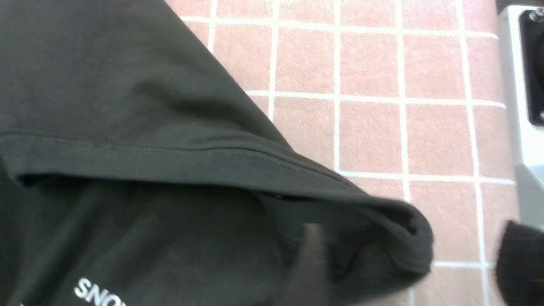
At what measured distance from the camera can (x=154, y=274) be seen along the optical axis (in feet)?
0.634

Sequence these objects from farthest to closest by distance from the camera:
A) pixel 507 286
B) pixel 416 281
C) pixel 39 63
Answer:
pixel 39 63
pixel 416 281
pixel 507 286

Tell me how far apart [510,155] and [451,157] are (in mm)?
35

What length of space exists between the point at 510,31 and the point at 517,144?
0.249 feet

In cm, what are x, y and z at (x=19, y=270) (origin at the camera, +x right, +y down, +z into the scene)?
(-12.7, 5.6, 19.2)

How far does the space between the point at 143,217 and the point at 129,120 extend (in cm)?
5.1

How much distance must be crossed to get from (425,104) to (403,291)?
4.26 inches

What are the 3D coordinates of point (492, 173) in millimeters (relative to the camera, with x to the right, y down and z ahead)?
(125, 9, 220)

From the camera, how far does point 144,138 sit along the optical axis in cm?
20.1

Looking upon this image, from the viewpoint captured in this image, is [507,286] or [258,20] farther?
[258,20]

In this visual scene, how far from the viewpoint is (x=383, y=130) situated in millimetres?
225

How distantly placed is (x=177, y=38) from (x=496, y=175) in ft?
0.647

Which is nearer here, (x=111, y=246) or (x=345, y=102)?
(x=111, y=246)

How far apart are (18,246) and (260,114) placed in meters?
0.140

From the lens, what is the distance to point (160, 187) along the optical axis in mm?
204

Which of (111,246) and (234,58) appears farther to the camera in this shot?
(234,58)

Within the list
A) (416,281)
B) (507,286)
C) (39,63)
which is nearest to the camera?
(507,286)

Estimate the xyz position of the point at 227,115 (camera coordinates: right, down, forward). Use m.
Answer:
(-0.025, -0.022, 0.205)

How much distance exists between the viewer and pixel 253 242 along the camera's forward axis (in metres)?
0.200

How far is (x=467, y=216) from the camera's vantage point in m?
0.214

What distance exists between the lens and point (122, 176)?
189 millimetres

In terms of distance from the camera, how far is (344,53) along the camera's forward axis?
9.34 inches

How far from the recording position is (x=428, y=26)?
0.801 feet
